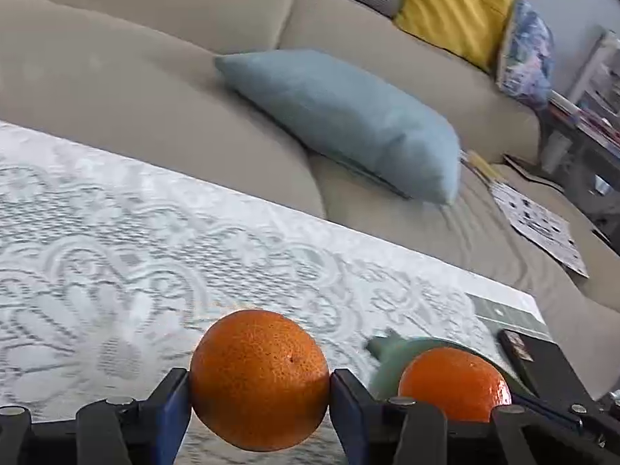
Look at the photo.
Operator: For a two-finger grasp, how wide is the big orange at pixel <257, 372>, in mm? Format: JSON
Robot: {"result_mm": 40}
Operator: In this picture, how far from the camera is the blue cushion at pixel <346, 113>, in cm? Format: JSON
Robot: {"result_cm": 76.5}
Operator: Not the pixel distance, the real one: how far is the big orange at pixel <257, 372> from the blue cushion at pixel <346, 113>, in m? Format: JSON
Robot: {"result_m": 0.697}
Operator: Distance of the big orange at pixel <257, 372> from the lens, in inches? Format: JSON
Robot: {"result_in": 5.4}
